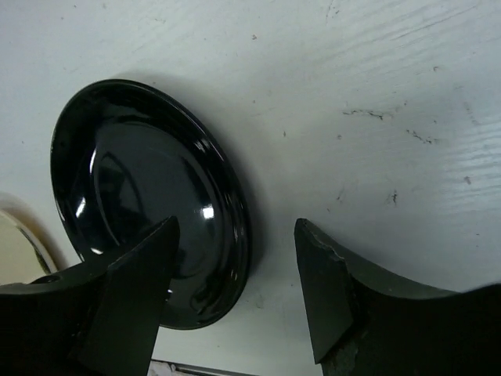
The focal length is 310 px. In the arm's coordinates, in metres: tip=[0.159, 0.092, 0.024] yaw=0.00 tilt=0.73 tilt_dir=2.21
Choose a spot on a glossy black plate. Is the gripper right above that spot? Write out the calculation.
Glossy black plate: pixel (142, 189)
Where the gripper would land: (237, 226)
Offset right in the picture: about -0.071 m
Offset up in the picture: about 0.006 m
Picture right, in the arm's axes = (cos(yaw), sin(yaw)) = (cos(0.00), sin(0.00)) = (1.000, 0.000)
Picture up, in the arm's axes = (-sin(yaw), cos(yaw)) = (0.000, 1.000)
Move = offset right * picture right + offset up * picture up = -0.071 * (1.000, 0.000) + 0.006 * (0.000, 1.000) = (-0.071, 0.006) m
New position = tip + move = (0.159, 0.092) + (-0.071, 0.006) = (0.088, 0.098) m
Length of the move = sqrt((-0.071)^2 + 0.006^2) = 0.071 m
Lined up (within 0.02 m)? 0.071 >= 0.02, so no
